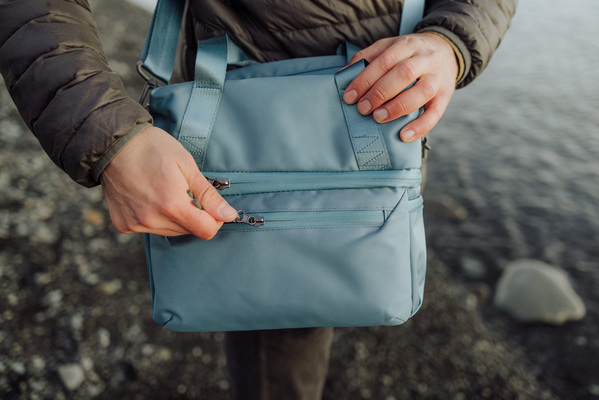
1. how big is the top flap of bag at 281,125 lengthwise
29.6 cm.
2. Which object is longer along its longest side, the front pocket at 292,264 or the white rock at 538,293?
The front pocket.
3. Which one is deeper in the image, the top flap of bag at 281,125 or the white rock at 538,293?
The white rock.
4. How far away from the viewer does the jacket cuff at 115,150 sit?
38.7 cm.
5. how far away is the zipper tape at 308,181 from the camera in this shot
46.8 cm.
